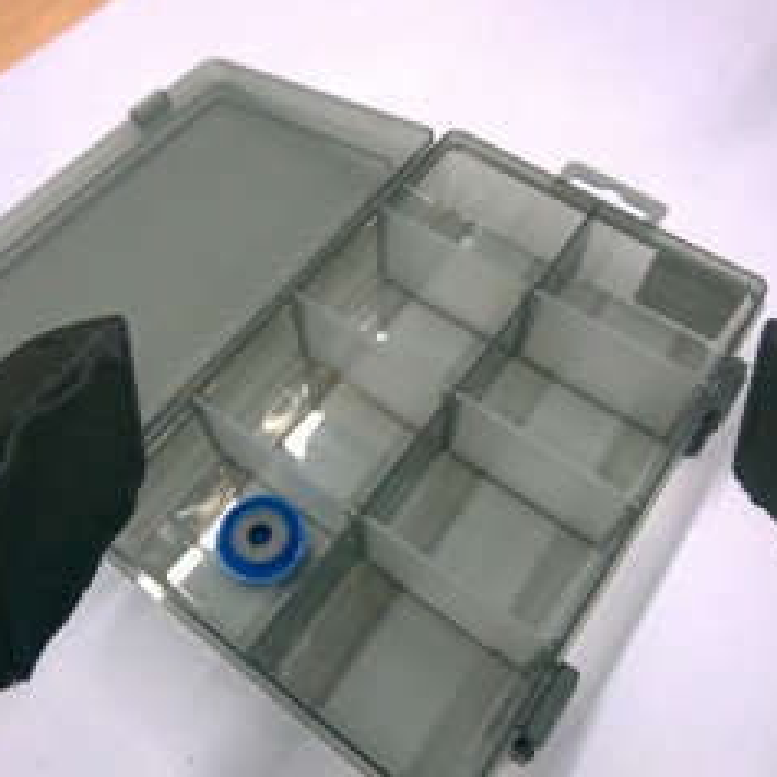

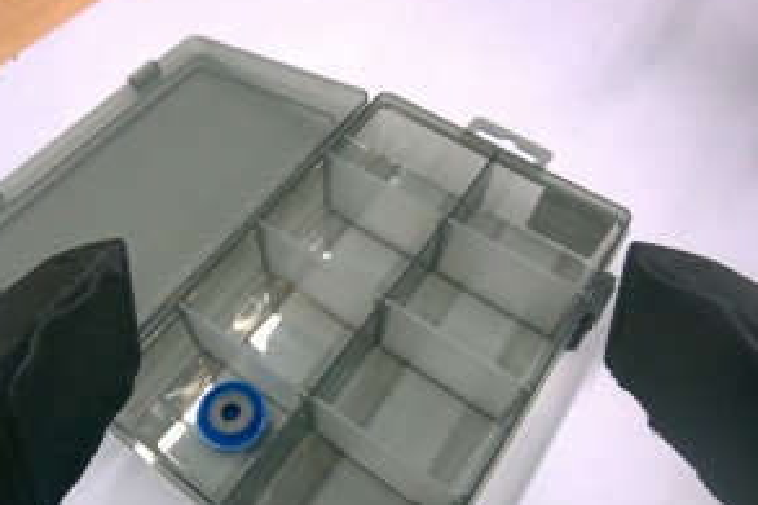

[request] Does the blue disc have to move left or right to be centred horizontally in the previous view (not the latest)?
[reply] Right.
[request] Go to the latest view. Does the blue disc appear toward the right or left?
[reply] Left.
